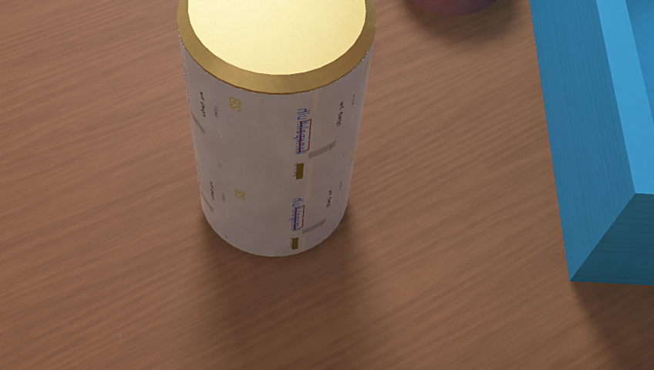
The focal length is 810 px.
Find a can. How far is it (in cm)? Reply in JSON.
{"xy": [275, 114], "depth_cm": 26.2}
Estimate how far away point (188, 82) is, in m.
0.277
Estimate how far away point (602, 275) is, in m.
0.352
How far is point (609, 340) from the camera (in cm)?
34.4
